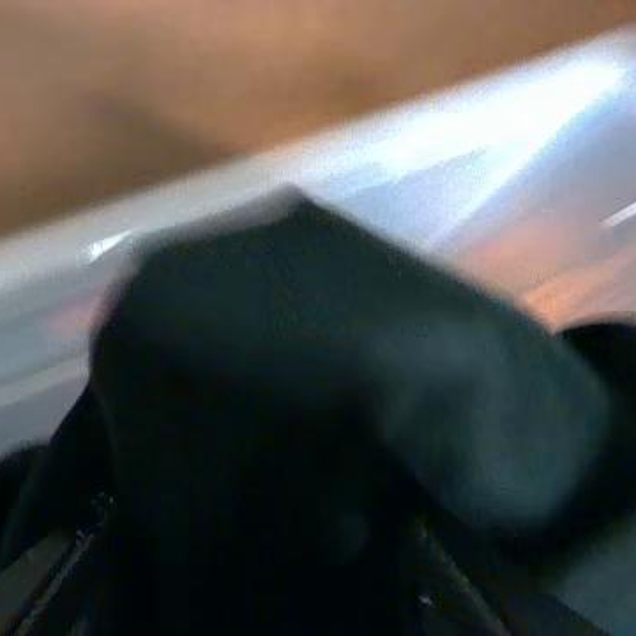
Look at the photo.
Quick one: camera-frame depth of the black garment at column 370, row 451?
9.0 cm
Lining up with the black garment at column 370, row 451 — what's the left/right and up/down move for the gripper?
2.0 cm to the right and 1.4 cm up
